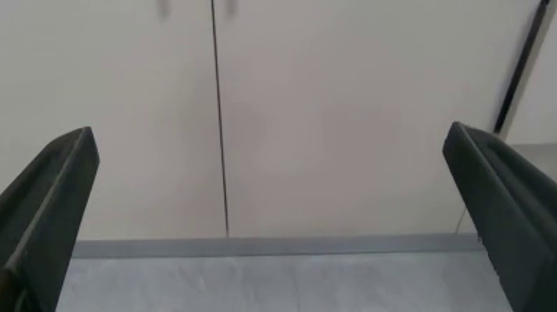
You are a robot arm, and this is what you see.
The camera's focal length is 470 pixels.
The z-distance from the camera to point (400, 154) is 75.2 centimeters.
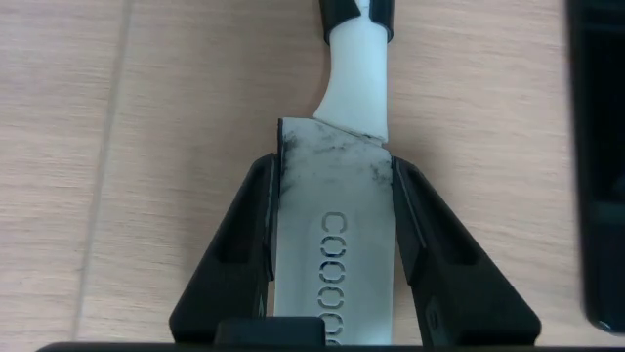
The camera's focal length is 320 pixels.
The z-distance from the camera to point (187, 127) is 13.7 centimeters.
